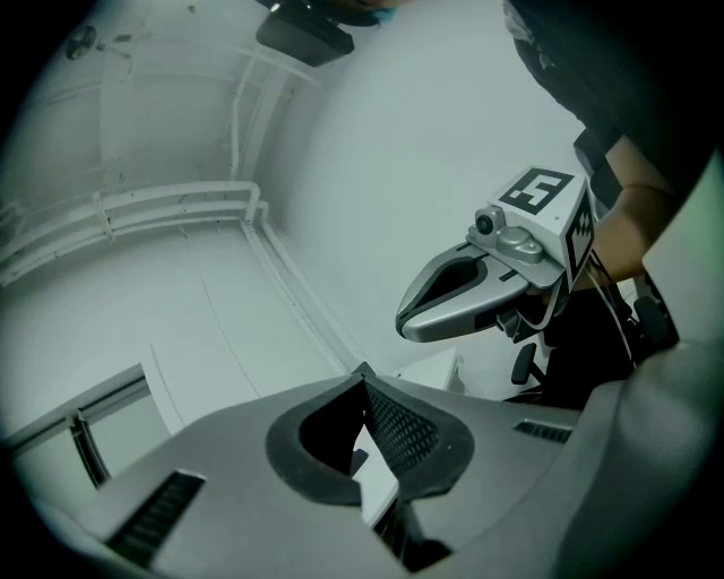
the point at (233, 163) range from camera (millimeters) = 1075
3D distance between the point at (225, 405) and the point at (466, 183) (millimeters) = 1801
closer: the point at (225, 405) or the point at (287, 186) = point at (225, 405)
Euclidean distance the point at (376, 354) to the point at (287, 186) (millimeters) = 1740
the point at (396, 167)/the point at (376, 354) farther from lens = point at (376, 354)
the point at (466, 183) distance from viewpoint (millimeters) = 744
